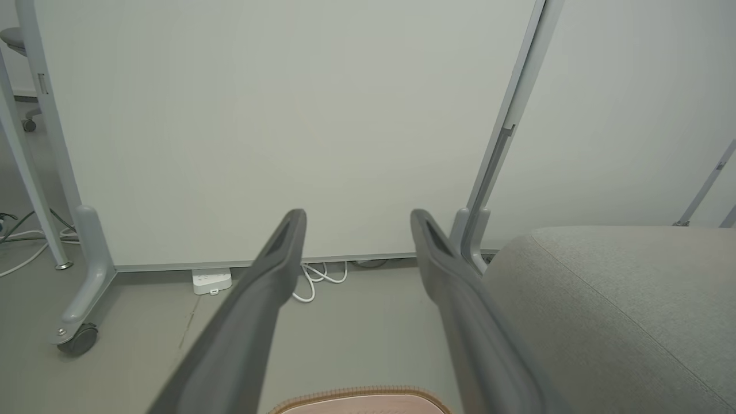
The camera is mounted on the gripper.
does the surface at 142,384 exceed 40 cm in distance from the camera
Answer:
yes
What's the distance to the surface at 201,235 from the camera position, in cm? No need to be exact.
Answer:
68 cm
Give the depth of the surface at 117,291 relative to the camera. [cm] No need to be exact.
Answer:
68 cm
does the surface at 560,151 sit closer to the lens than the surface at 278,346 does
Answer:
no
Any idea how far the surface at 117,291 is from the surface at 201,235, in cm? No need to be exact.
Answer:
27 cm
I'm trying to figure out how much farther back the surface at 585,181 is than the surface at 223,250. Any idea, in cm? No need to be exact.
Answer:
21 cm
